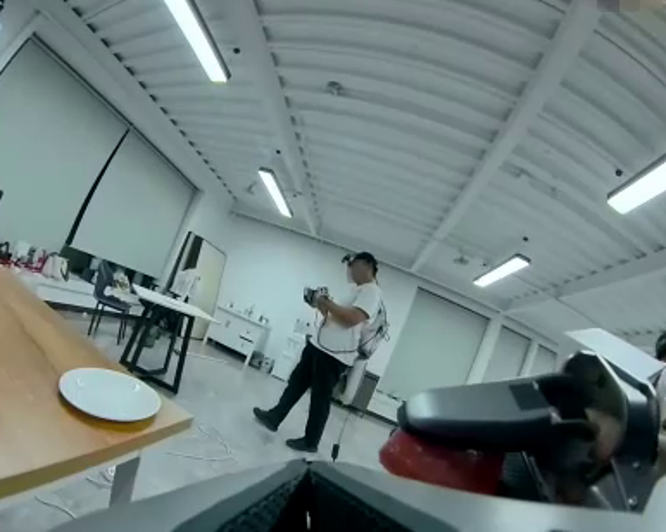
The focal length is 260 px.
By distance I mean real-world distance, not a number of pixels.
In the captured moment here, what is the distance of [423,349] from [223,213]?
495.6 centimetres

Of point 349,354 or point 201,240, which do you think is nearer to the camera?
point 349,354

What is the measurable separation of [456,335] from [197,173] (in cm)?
565.9

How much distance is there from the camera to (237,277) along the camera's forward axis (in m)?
5.096

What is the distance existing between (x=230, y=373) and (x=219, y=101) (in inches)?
142.47

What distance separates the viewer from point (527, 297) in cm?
401.3

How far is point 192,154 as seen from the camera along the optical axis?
4127 mm

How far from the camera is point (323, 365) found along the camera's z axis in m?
2.085

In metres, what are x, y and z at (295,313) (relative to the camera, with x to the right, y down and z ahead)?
(-0.697, 0.882, 4.807)

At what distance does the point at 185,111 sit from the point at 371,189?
2778 mm

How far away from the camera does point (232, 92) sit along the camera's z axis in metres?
2.692

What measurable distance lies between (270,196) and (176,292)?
2.416 meters

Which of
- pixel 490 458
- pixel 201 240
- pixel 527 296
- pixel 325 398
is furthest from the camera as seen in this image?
pixel 201 240

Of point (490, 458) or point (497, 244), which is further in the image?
point (497, 244)

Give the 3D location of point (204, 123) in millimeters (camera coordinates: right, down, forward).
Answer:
(-1737, -2103, 3375)

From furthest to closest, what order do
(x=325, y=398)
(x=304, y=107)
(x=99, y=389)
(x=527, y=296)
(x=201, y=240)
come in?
(x=201, y=240), (x=527, y=296), (x=304, y=107), (x=325, y=398), (x=99, y=389)

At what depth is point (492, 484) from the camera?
10.8cm

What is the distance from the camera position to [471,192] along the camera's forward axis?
2527mm

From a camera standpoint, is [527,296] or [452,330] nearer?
[527,296]

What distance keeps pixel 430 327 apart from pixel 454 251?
154.3 centimetres

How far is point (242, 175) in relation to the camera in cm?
449.8

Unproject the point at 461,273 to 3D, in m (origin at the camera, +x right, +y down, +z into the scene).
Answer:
(2.308, 0.071, 4.547)

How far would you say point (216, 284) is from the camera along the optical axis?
5065 mm
